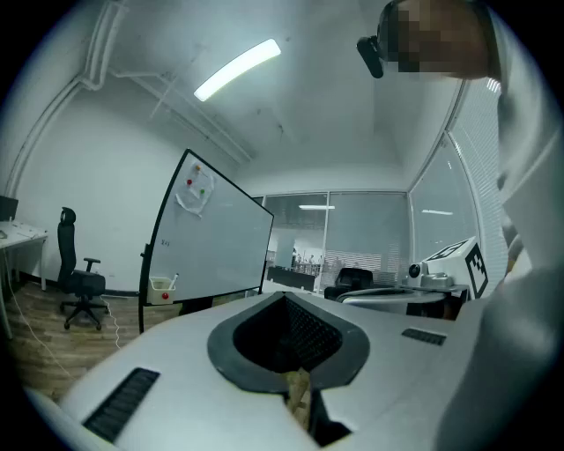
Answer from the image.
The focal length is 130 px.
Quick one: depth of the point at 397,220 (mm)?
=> 1548 millimetres
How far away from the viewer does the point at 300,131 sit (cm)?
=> 233.7 centimetres
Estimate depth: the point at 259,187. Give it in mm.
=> 2736 millimetres
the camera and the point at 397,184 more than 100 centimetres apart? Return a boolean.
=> True
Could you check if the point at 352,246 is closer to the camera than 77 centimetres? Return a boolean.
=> False
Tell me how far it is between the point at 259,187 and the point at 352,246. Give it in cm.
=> 210.1 centimetres
